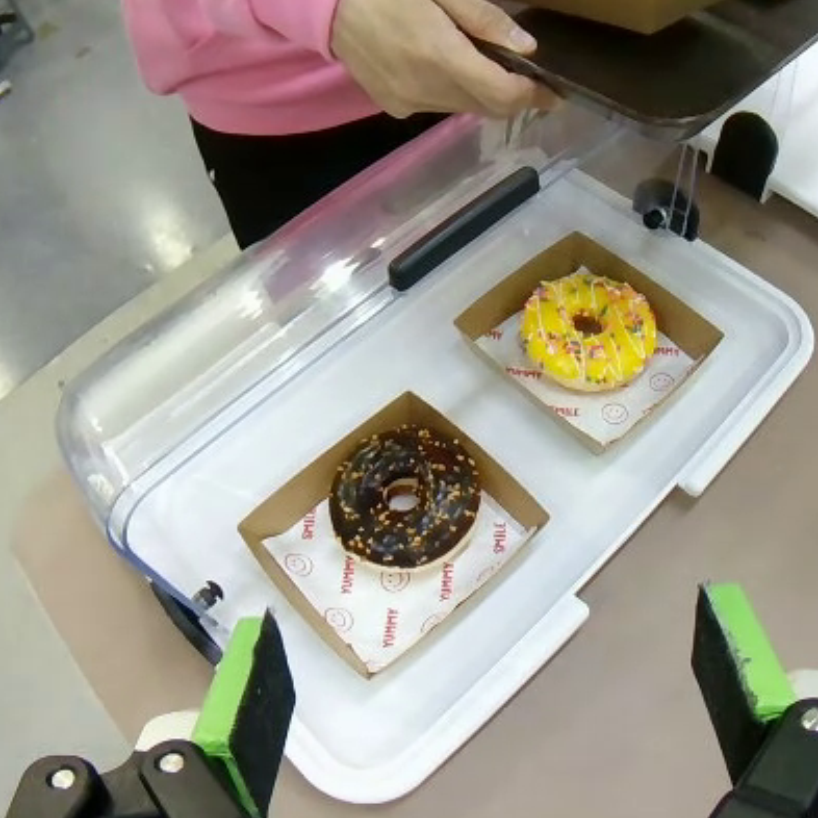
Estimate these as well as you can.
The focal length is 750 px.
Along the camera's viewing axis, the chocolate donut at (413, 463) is forty-six centimetres out.
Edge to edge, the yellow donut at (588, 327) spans nine centimetres.
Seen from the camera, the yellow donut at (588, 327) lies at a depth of fifty-two centimetres.
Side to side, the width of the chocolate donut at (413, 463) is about nine centimetres.
